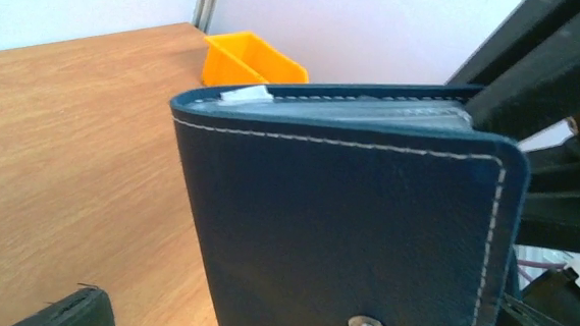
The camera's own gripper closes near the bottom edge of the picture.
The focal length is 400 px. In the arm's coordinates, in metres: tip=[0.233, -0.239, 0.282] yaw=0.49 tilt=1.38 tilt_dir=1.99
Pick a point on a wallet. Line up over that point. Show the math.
Wallet: at (355, 209)
Where the gripper would land: (292, 312)
Offset right in the image ≈ 0.001 m
Offset up in the image ≈ 0.002 m
Image right, in the arm's axes = (cos(yaw), sin(yaw)) = (cos(0.49), sin(0.49)) = (0.882, 0.471)
Image up, in the arm's axes = (-sin(yaw), cos(yaw)) = (-0.471, 0.882)
Move = offset right * image right + offset up * image up = 0.001 * (0.882, 0.471) + 0.002 * (-0.471, 0.882) = (0.000, 0.002) m
Goal = tip + move = (0.233, -0.239) + (0.000, 0.002) = (0.233, -0.237) m
Distance to move = sqrt(0.000^2 + 0.002^2) = 0.002 m
Lined up before moving (within 0.02 m)? 0.002 < 0.02, so yes
